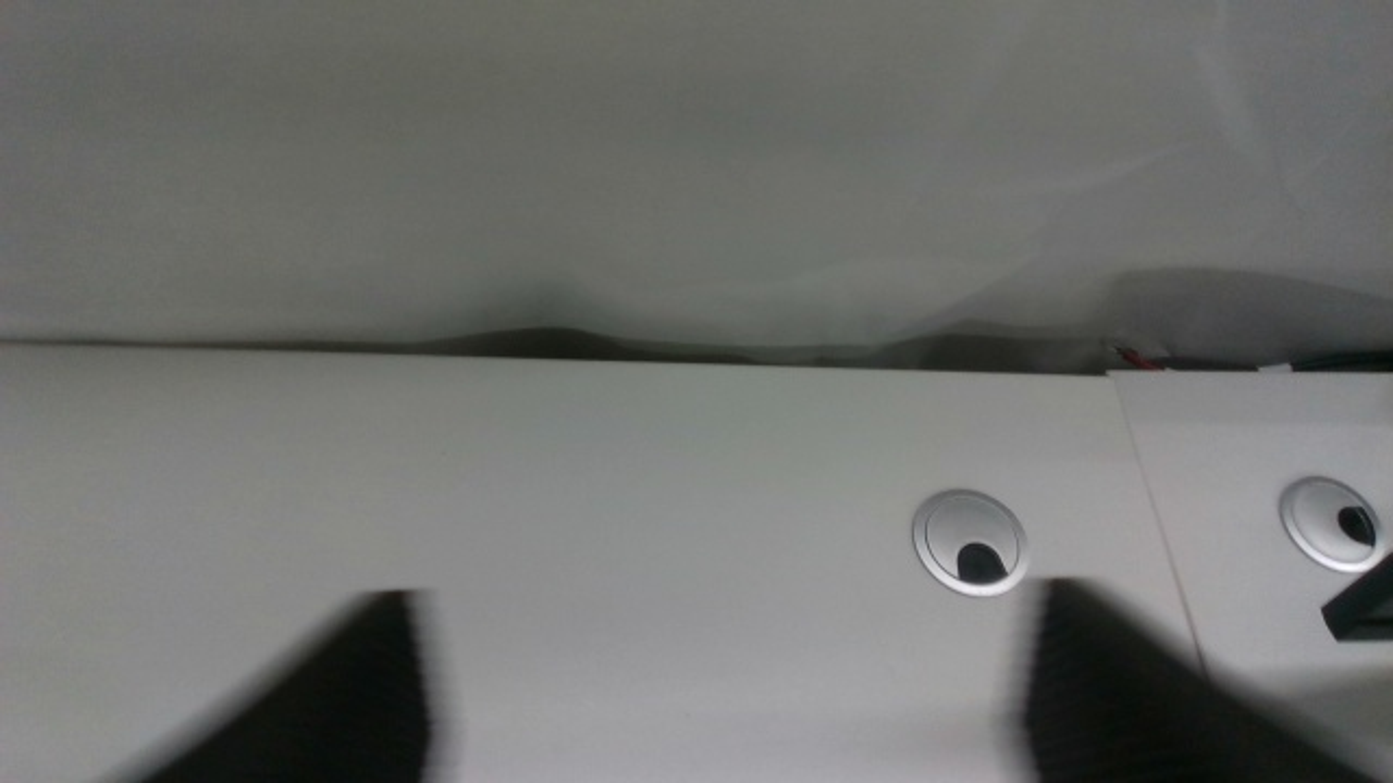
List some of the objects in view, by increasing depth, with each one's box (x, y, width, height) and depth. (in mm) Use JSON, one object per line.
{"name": "black plastic part", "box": [1321, 557, 72, 85], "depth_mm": 357}
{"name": "black plastic part", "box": [958, 544, 50, 41], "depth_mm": 466}
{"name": "black plastic part", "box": [1336, 507, 40, 39], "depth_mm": 513}
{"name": "black plastic part", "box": [1291, 350, 102, 22], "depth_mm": 636}

